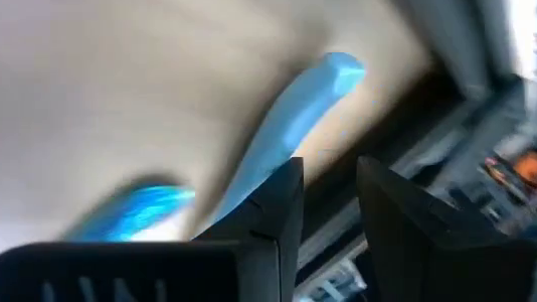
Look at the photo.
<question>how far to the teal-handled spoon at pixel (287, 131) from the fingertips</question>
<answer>2.3 cm</answer>
